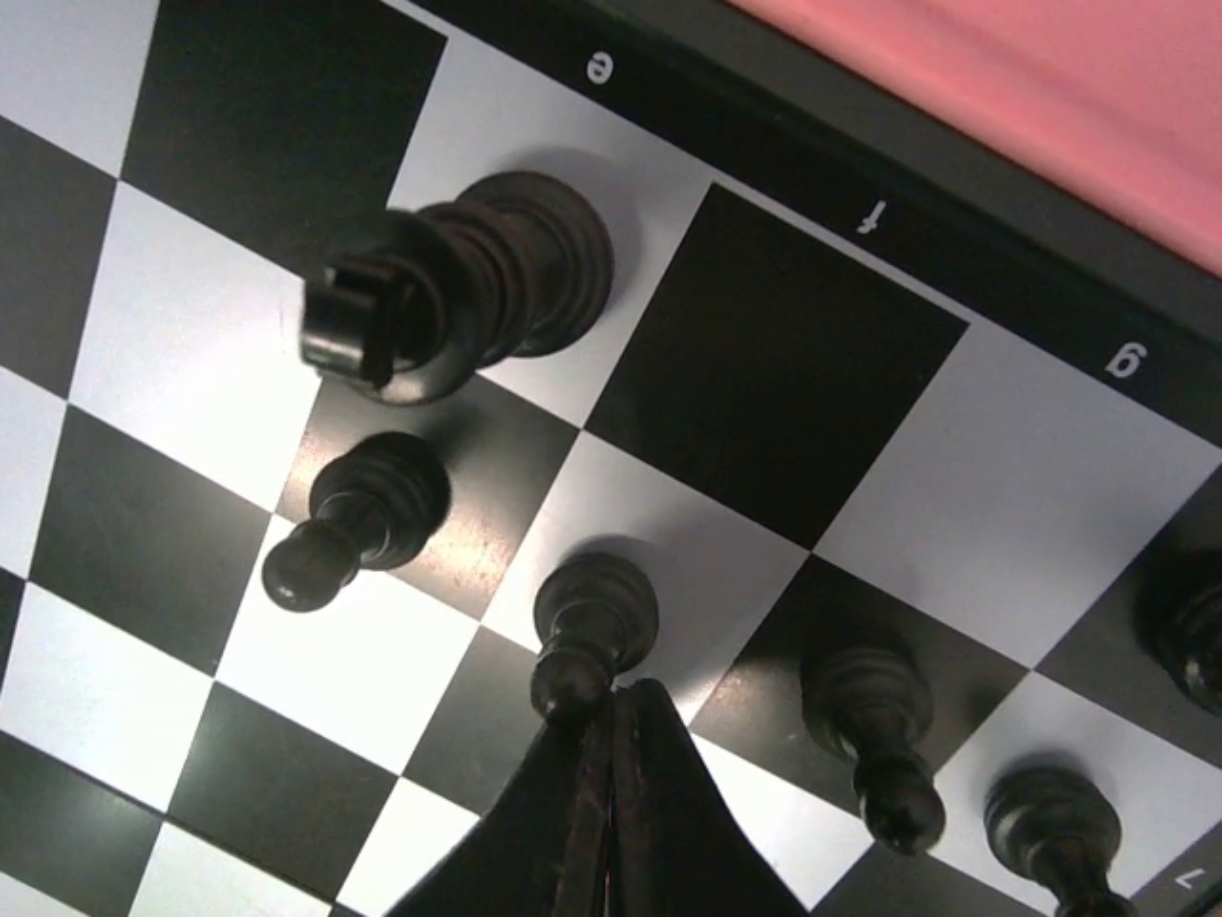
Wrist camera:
For a 3 cm opening, is the small black pawn at pixel (x=379, y=501) narrow enough?
yes

Camera-to-pink tray range? A rough figure will do. Reply in plain English.
Its depth is about 8 cm.

Where along the depth axis is the board, counting from the camera? A rough figure will do. Reply in plain English.
Roughly 8 cm from the viewpoint.

Please estimate how far the board at pixel (x=846, y=405) lies from the small black pawn at pixel (x=379, y=501). A rough figure will do. Reply in plain English.
About 6 cm apart.

